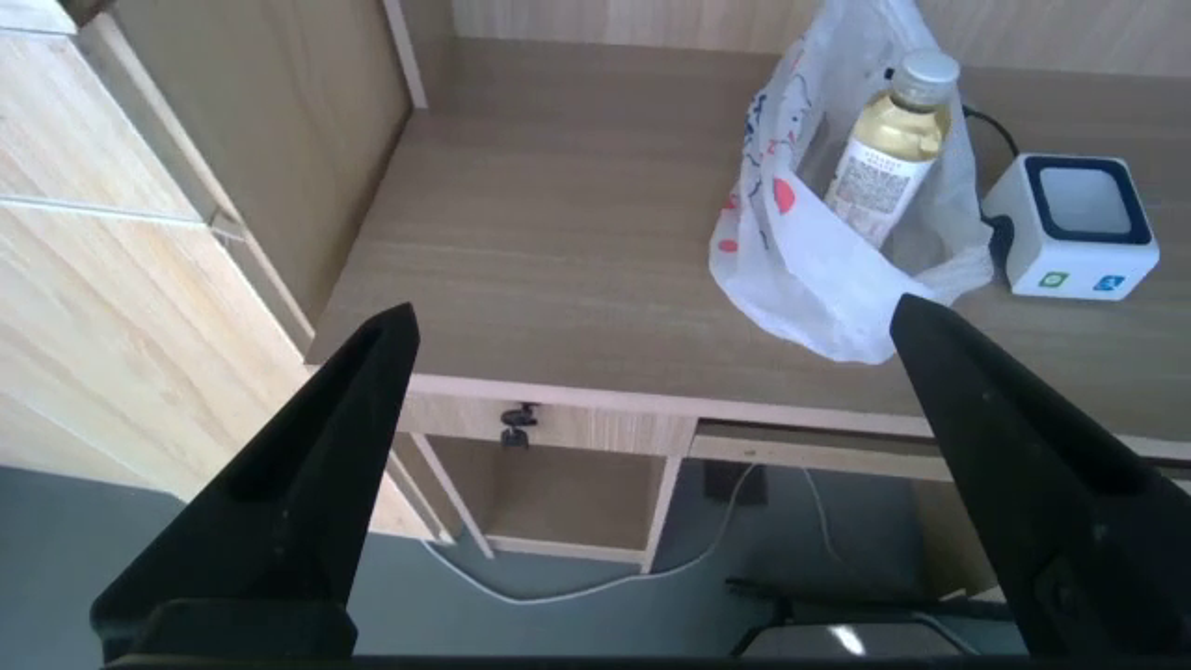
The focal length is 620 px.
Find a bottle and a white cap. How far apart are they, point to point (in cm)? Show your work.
Bottle: pixel (903, 123), depth ≈ 41.5 cm
White cap: pixel (927, 71), depth ≈ 39.3 cm
Gap across the image ≈ 2.6 cm
Depth gap = 41.5 − 39.3 = 2.2 cm
Total distance = √(gap across the image² + depth gap²) = √(2.6² + 2.2²) = 3.4 cm
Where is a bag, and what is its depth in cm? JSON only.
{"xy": [801, 272], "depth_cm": 44.5}
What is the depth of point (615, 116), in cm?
63.9
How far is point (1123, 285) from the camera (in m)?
0.485
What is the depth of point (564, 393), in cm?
46.1
